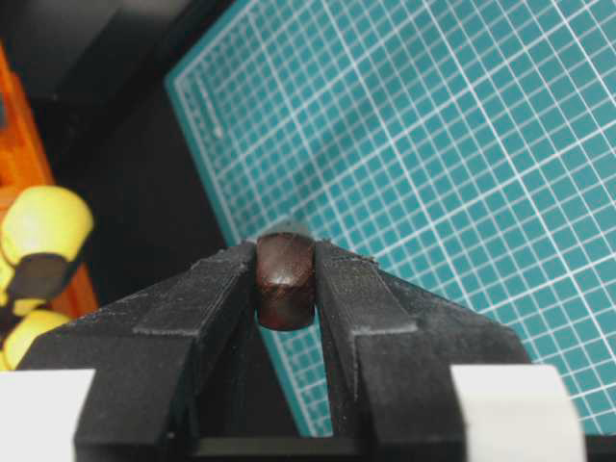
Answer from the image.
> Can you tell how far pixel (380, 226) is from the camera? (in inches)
roughly 13.3 in
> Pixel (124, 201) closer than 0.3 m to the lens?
no
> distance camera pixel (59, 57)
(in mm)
roughly 541 mm
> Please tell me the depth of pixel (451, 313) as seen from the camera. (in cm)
roughly 9.1 cm
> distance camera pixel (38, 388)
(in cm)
roughly 7.2 cm
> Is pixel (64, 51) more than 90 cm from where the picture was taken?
no
